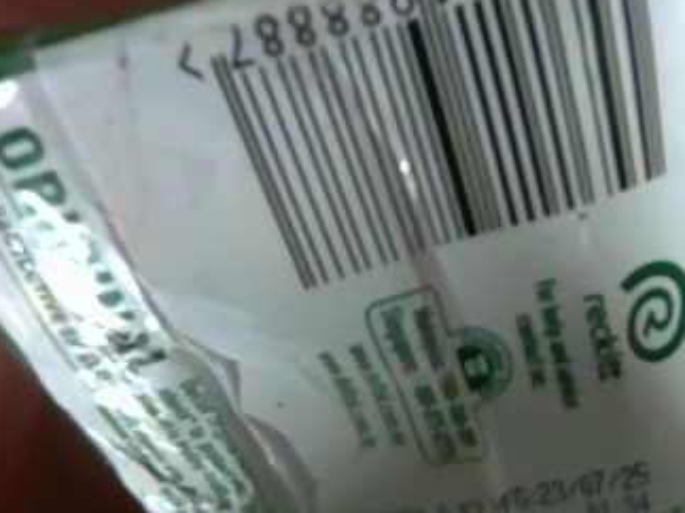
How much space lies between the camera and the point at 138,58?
44mm

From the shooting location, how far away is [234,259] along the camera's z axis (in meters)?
0.047

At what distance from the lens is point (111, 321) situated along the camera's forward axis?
0.050 metres

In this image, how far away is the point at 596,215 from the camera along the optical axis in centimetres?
4.4

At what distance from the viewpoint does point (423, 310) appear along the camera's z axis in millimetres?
47

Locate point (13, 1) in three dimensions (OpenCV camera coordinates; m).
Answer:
(-0.073, -0.058, 0.174)

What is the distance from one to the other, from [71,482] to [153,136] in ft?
0.677

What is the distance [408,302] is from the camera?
0.047 meters

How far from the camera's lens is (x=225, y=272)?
0.048 m

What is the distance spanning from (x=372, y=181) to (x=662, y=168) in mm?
19

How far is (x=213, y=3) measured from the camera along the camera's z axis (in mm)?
43

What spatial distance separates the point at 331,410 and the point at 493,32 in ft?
0.093

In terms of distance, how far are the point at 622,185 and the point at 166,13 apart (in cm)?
3.0

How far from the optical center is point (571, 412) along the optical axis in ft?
0.162

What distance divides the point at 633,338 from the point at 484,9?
25 millimetres

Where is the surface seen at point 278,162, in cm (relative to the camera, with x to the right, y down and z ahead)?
(-0.4, -0.6, 4.5)

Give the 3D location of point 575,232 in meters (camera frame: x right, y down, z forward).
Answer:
(0.016, -0.002, 0.045)
